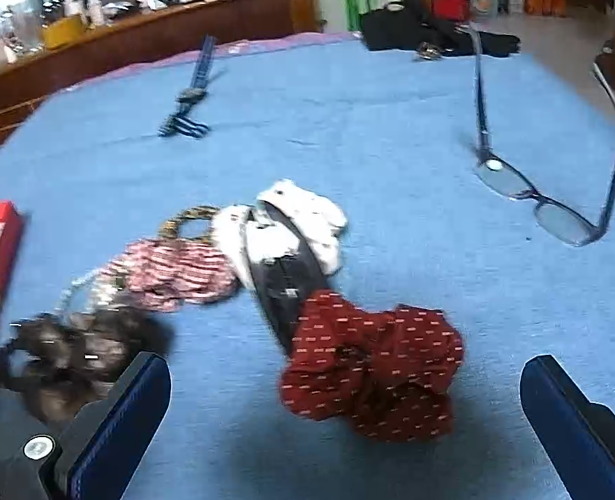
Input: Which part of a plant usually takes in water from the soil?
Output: The roots
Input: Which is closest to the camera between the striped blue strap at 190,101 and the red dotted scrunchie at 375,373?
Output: red dotted scrunchie
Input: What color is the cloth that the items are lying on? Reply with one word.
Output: Blue
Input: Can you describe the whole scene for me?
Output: A blue cloth covers a wide flat surface, with a group of fabric scrunchies, including a red one and a white one, near the middle and left. A pair of dark-framed glasses lies on the right, and a dark strap-like item is further back on the left. Dark gripper fingers show at the bottom corners, and there is some clutter in the background.
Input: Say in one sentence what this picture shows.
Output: Several scrunchies, a pair of glasses and a few other small items lie spread out on a blue cloth.
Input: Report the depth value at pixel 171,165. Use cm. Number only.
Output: 44.0
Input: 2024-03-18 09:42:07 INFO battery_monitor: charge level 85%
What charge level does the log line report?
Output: The log line reports a charge level of 85%.
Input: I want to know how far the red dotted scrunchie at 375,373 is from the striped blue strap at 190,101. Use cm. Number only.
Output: 48.4
